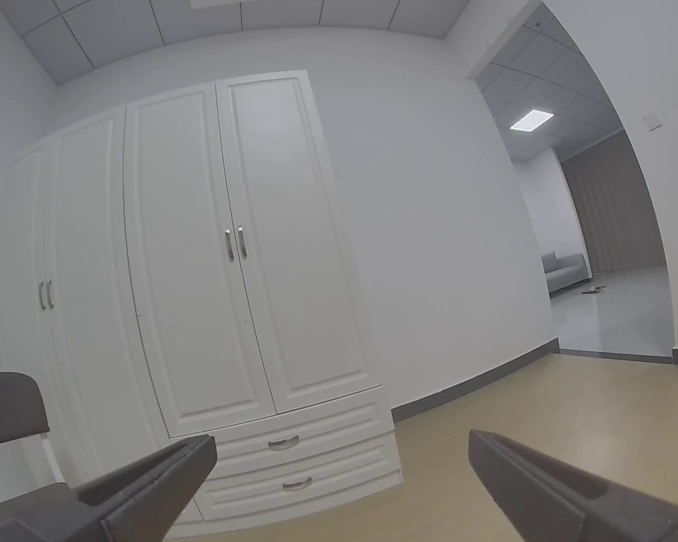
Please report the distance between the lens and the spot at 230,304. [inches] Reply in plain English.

Looking through the camera, the spot at 230,304 is about 34.6 in away.

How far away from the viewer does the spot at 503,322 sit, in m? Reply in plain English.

The spot at 503,322 lies at roughly 1.725 m from the camera.

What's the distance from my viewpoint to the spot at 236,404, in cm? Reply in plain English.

The range from the camera to the spot at 236,404 is 82.8 cm.

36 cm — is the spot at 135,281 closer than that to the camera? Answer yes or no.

No.

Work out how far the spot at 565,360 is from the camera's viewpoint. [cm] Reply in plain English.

The spot at 565,360 has a depth from the camera of 156.4 cm.

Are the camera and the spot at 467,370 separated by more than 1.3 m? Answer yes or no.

Yes.

